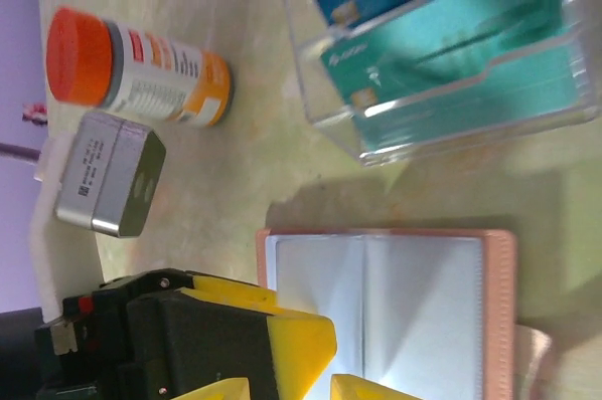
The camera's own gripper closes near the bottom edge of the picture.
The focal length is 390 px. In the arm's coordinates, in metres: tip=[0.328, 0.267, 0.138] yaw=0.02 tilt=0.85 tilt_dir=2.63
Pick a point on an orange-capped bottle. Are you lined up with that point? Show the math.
Orange-capped bottle: pixel (140, 70)
Where the gripper would land if lowered straight down: (468, 311)
Offset right in the picture ≈ -0.160 m
Offset up in the picture ≈ 0.133 m
Picture right, in the arm's axes = (cos(yaw), sin(yaw)) = (cos(0.02), sin(0.02)) = (1.000, 0.020)
Picture up, in the arm's axes = (-sin(yaw), cos(yaw)) = (-0.020, 1.000)
Move = offset right × picture right + offset up × picture up = -0.160 × (1.000, 0.020) + 0.133 × (-0.020, 1.000) = (-0.163, 0.130) m
Goal = tip + move = (0.328, 0.267) + (-0.163, 0.130) = (0.165, 0.397) m
Length of the move = √((-0.163)² + 0.130²) = 0.208 m
Lined up (within 0.02 m)? 0.208 ≥ 0.02, so no
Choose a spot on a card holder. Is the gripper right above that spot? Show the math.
Card holder: pixel (400, 322)
Where the gripper would land if lowered straight down: (468, 311)
Offset right in the picture ≈ -0.032 m
Offset up in the picture ≈ -0.009 m
Picture right, in the arm's axes = (cos(yaw), sin(yaw)) = (cos(0.02), sin(0.02)) = (1.000, 0.020)
Picture up, in the arm's axes = (-sin(yaw), cos(yaw)) = (-0.020, 1.000)
Move = offset right × picture right + offset up × picture up = -0.032 × (1.000, 0.020) + (-0.009) × (-0.020, 1.000) = (-0.032, -0.010) m
Goal = tip + move = (0.328, 0.267) + (-0.032, -0.010) = (0.296, 0.257) m
Length of the move = √((-0.032)² + (-0.010)²) = 0.034 m
Lined up (within 0.02 m)? 0.034 ≥ 0.02, so no
